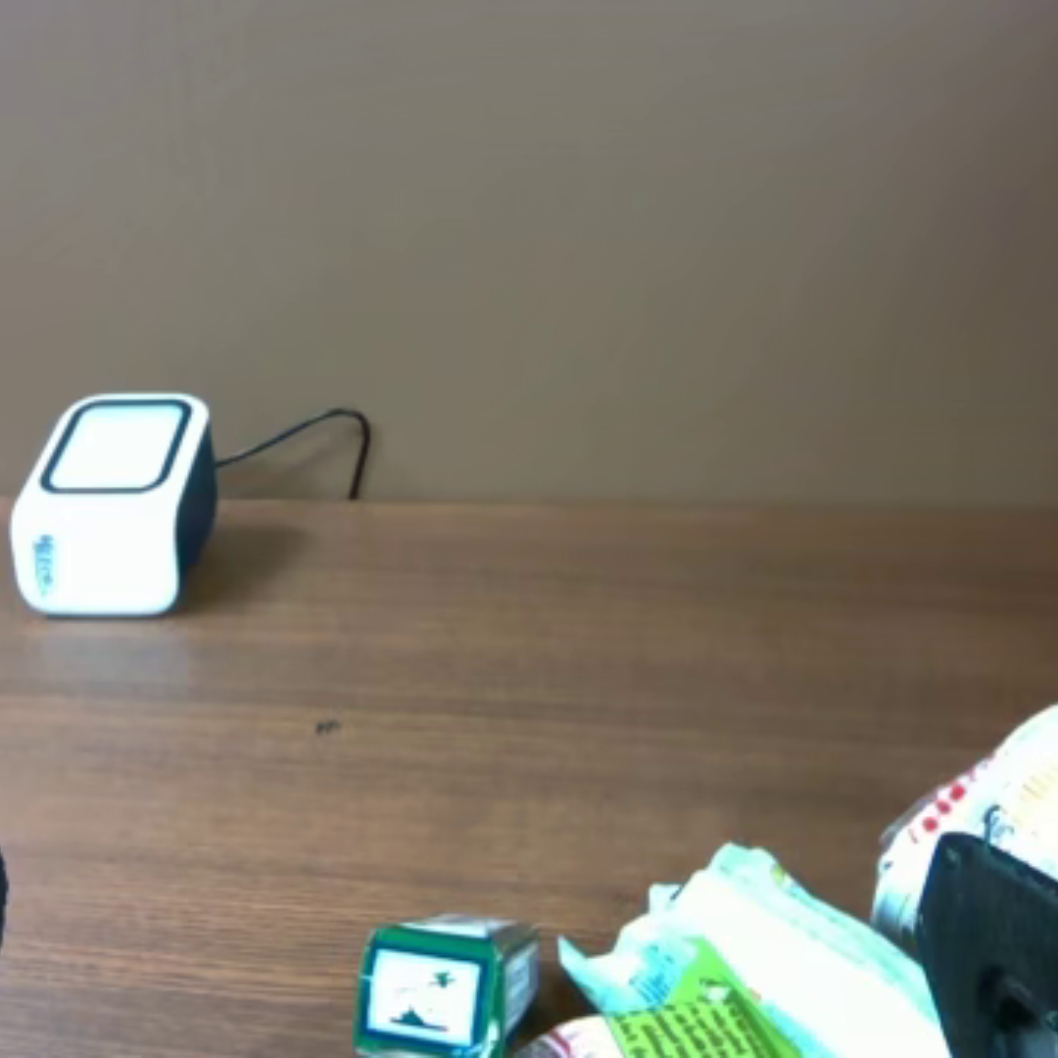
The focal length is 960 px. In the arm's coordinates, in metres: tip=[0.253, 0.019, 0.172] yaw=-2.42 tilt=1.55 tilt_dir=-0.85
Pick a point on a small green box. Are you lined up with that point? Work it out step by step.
Small green box: pixel (448, 971)
Where the gripper would land, going straight down: below the picture
Gap right in the picture ≈ -0.006 m
Gap up in the picture ≈ 0.075 m
Picture right, in the arm's axes = (cos(yaw), sin(yaw)) = (cos(-2.42), sin(-2.42)) = (-0.751, -0.661)
Picture up, in the arm's axes = (-sin(yaw), cos(yaw)) = (0.661, -0.751)
Move = gap right × picture right + gap up × picture up = -0.006 × (-0.751, -0.661) + 0.075 × (0.661, -0.751) = (0.054, -0.052) m
New position = tip + move = (0.253, 0.019) + (0.054, -0.052) = (0.307, -0.033) m
Distance to move = √(0.054² + (-0.052)²) = 0.075 m
Lined up (within 0.02 m)? 0.075 ≥ 0.02, so no
